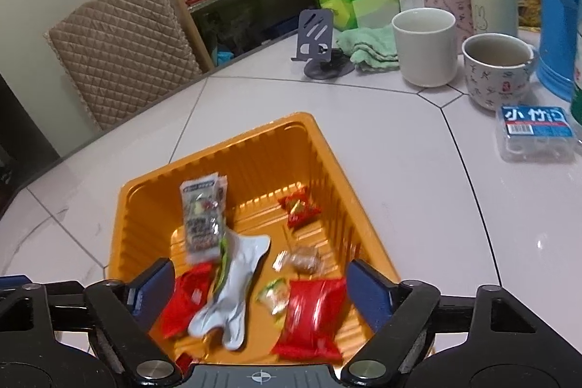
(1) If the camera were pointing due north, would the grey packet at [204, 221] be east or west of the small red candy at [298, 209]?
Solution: west
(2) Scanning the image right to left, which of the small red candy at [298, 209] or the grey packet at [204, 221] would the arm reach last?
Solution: the grey packet
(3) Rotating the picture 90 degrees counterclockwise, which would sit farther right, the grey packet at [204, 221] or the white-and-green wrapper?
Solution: the white-and-green wrapper
